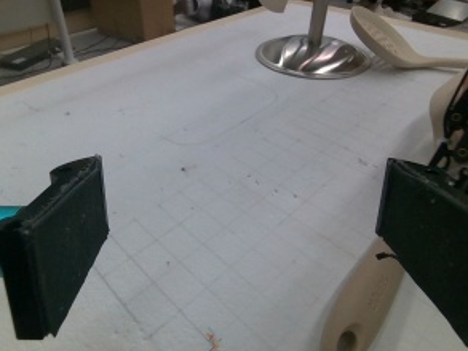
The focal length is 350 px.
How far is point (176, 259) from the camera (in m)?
0.212
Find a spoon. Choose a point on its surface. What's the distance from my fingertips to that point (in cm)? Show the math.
Where the fingertips would meet: at (237, 181), depth ≈ 11.4 cm
Spoon: at (396, 43), depth ≈ 43.5 cm
Ahead = object depth − fingertip depth = 43.5 − 11.4 = 32.1 cm
Right of the fingertips ≈ 22.9 cm
Down from the fingertips ≈ -15.3 cm
Total distance = √(ahead² + right² + down²) = √(32.1² + 22.9² + (-15.3)²) = 42.3 cm
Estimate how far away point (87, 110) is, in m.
0.358
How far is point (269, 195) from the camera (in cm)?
25.4
